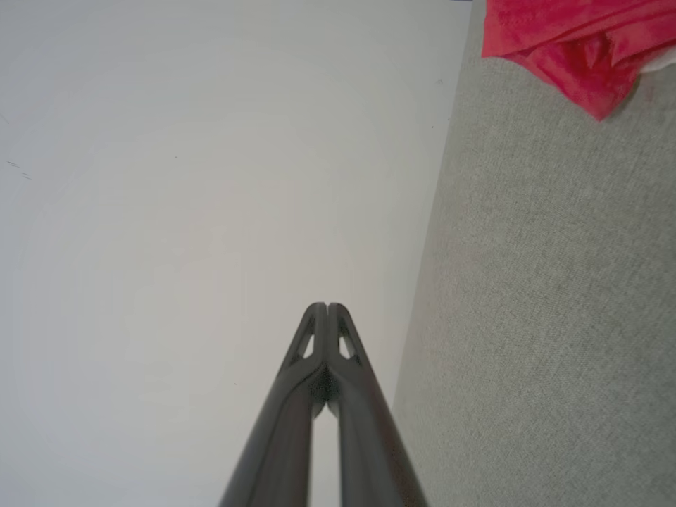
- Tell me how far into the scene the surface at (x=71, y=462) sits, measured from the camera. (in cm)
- 75.0 centimeters from the camera.
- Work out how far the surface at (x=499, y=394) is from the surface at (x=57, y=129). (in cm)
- About 64.5 centimeters.
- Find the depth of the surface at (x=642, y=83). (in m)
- Estimated at 0.133 meters.
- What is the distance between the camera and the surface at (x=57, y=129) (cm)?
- Somewhere near 48.8 centimeters.
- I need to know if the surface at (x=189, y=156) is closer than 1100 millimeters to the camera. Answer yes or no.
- Yes.
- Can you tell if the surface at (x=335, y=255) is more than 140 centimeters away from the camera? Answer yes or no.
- No.
